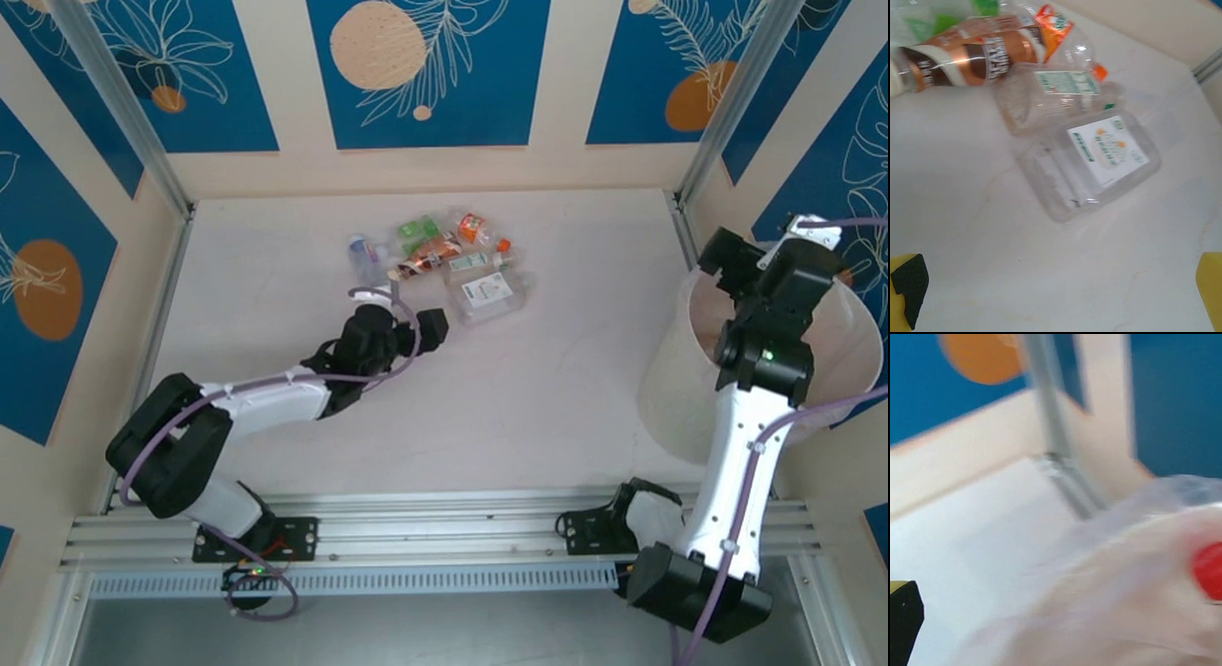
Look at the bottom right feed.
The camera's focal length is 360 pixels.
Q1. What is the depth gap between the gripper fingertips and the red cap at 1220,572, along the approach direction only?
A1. roughly 7.7 centimetres

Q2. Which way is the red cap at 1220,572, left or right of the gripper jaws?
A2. right

